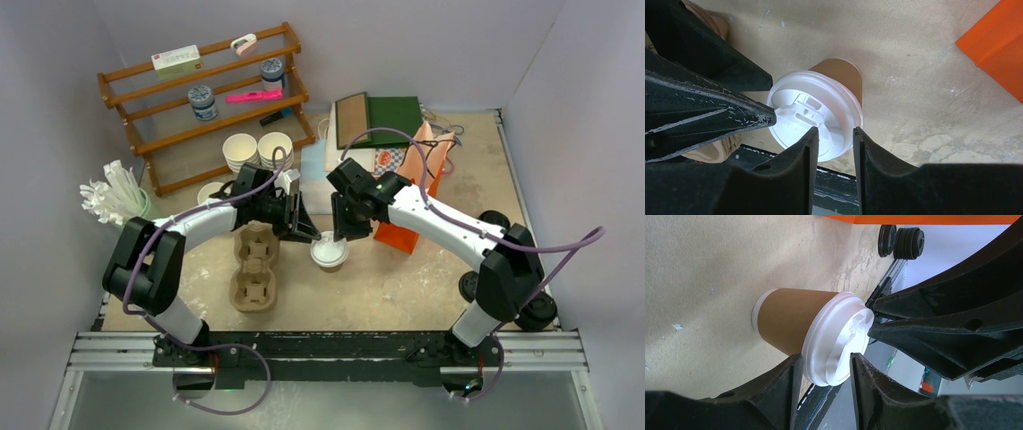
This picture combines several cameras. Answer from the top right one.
The gap from the gripper tips to the white lid at (814, 112) is around 2.1 cm.
